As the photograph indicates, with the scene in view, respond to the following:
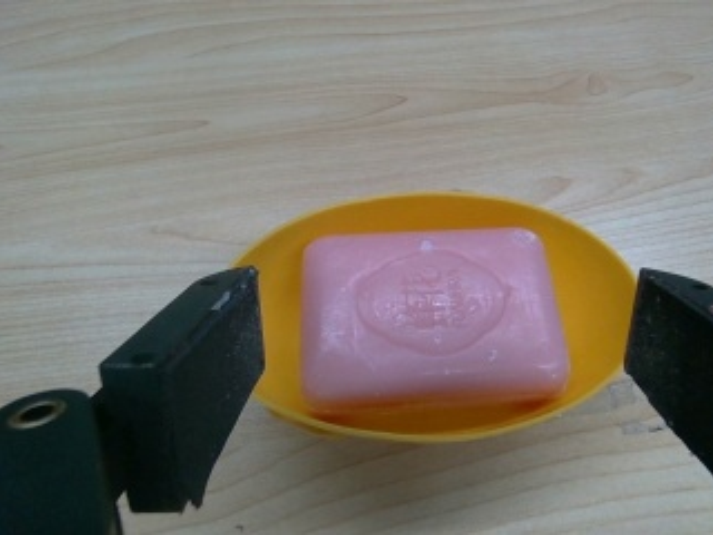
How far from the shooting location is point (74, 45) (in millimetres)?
267

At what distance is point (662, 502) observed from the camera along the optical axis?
0.163 m

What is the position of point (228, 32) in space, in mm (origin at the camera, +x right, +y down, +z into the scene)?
(-70, -129, 271)

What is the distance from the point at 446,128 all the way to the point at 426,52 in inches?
2.15

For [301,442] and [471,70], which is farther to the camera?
[471,70]

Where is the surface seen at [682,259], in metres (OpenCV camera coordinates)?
(0.147, -0.004, 0.205)

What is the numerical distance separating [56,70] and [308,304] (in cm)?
21.2

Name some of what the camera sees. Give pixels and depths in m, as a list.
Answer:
- pink soap [433,315]: 0.137 m
- yellow dish [596,302]: 0.147 m

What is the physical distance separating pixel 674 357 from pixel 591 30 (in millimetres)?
262

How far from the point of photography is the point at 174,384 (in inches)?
2.69

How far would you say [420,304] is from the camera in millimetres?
139

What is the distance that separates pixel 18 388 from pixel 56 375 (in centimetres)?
1.3

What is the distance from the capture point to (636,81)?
25.4cm

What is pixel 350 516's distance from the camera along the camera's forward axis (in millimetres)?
165

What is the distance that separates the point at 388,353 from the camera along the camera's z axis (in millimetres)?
133

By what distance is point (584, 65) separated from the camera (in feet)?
0.851

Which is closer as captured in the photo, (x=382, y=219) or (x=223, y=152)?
(x=382, y=219)

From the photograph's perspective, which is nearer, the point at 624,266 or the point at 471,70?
the point at 624,266
